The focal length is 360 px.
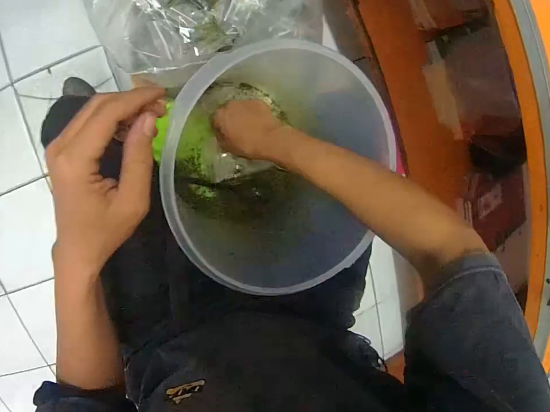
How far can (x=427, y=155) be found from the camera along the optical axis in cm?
91.2

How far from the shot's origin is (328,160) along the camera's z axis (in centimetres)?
38.7

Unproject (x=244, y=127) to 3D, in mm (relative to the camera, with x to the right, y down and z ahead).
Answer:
(-37, -96, 430)

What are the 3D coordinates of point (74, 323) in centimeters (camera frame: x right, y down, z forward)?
(-16.7, 10.9, 26.1)

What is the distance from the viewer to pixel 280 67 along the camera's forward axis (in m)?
0.55

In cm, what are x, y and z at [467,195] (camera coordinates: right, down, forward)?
(59.8, -1.3, 96.8)

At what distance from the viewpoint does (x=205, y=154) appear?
0.54 meters

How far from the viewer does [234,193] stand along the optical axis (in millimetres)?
554

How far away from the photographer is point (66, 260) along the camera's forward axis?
23.2 cm

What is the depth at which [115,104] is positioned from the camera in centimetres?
19.5

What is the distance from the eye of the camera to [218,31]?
16.77 inches

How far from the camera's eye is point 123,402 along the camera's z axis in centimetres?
30.7
